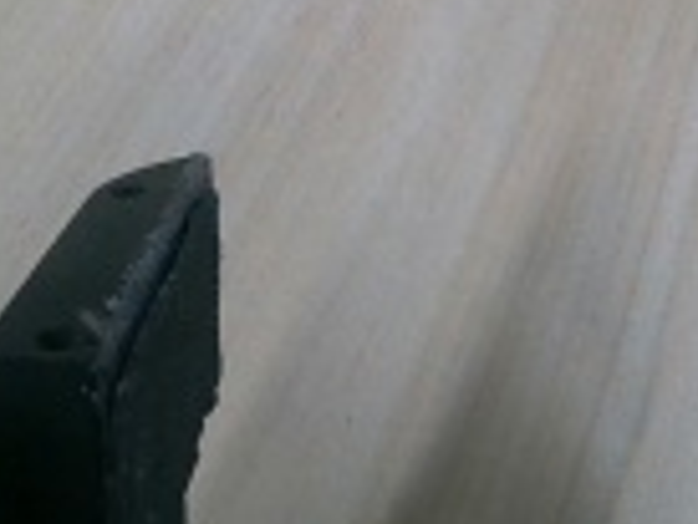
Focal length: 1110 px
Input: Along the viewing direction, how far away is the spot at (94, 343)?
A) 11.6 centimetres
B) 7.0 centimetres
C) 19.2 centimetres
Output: B)
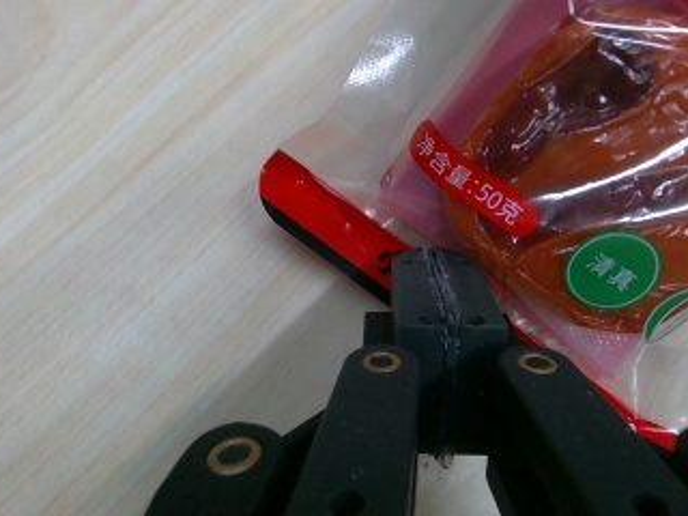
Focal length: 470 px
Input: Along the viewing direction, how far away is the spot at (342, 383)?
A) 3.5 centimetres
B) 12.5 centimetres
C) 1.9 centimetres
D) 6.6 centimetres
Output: D)
